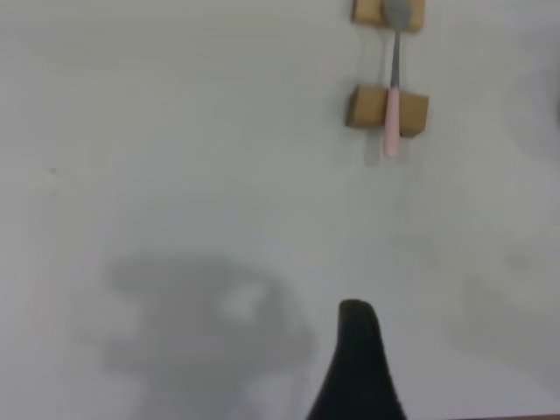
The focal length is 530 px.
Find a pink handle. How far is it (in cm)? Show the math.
Location: (391, 144)
Opposite edges: (392, 87), (392, 157)
Size in the image = 157 - 87 = 70 px
True size: about 6.1 cm
Depth = focal length * true size / size in the image = 530 * 6.1 / 70 = 46.2 cm
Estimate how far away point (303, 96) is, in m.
0.480
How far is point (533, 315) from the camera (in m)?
0.473
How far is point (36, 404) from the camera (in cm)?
42.1
